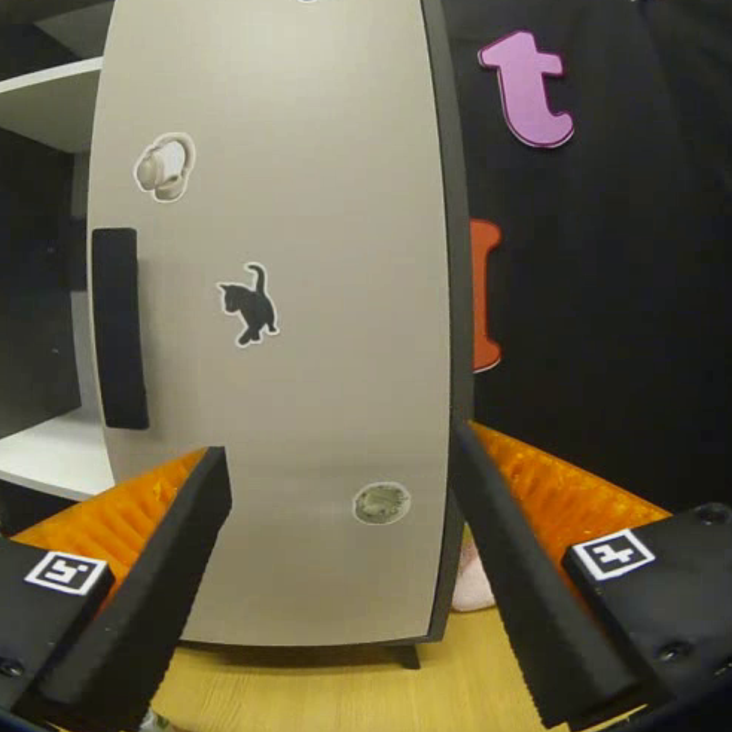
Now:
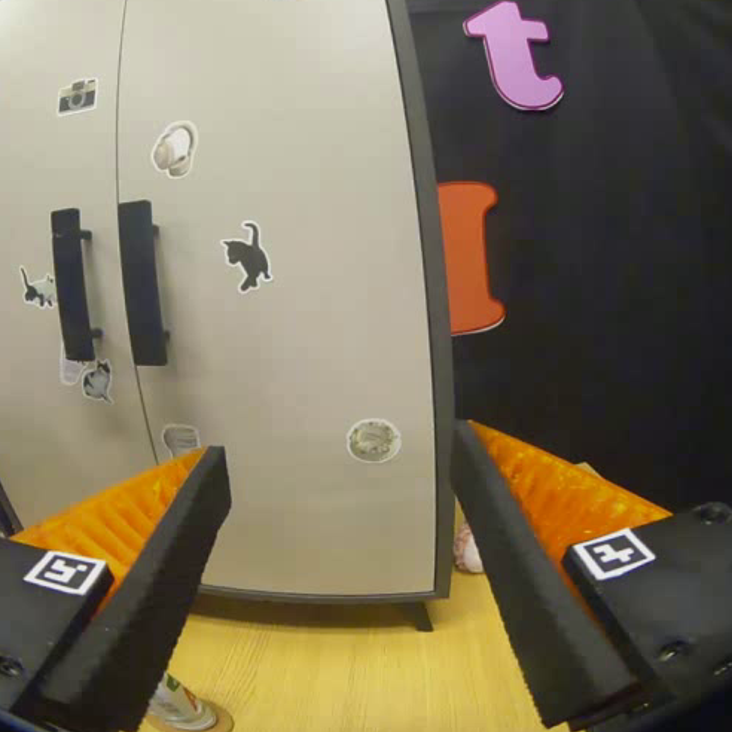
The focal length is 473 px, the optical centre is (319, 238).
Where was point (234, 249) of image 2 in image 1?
[233, 294]
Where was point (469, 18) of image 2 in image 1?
[484, 48]
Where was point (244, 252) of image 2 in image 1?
[245, 299]
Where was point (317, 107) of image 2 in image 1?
[339, 128]
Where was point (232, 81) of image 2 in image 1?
[244, 91]
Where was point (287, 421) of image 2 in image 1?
[281, 479]
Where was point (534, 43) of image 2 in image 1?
[548, 77]
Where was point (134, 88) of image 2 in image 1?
[126, 93]
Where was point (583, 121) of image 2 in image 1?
[593, 161]
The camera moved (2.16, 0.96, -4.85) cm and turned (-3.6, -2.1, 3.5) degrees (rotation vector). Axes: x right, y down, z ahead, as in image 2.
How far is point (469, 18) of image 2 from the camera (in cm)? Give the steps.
In image 1: (484, 48)
Lens distortion: too large to triangulate
Estimated depth ≈ 88.3 cm
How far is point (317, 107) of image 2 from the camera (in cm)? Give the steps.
In image 1: (339, 128)
Lens distortion: too large to triangulate
Estimated depth ≈ 37.1 cm
